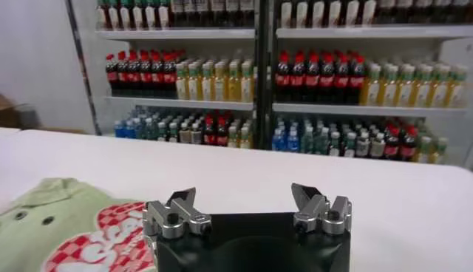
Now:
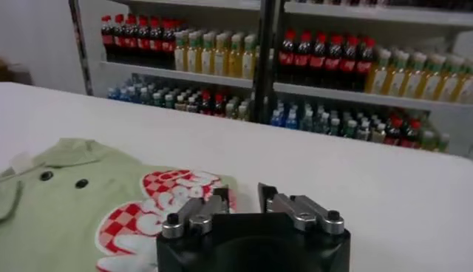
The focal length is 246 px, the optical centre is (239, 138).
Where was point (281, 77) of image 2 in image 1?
[280, 98]
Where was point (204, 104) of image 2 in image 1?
[208, 129]
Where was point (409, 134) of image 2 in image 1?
[407, 141]
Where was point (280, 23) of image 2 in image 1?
[274, 48]
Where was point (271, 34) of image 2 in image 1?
[266, 58]
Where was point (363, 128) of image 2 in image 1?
[363, 139]
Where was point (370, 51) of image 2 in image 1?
[361, 66]
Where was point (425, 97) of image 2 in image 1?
[418, 105]
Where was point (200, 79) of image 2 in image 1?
[202, 105]
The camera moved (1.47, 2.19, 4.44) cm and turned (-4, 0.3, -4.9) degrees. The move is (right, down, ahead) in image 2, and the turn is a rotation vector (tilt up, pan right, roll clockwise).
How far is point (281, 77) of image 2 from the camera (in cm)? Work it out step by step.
In image 1: (280, 98)
Lens distortion: small
Corrected for the turn = (280, 98) rotated by (4, -0.3, 4.9) degrees = (283, 84)
Parallax in y = 84 - 77 = 7 px, too small to triangulate
Estimated depth: about 120.5 cm
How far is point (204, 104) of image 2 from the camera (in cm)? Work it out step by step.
In image 1: (208, 129)
Lens distortion: small
Corrected for the turn = (208, 129) rotated by (4, -0.3, 4.9) degrees = (208, 109)
Parallax in y = 109 - 104 = 5 px, too small to triangulate
Estimated depth: about 132.7 cm
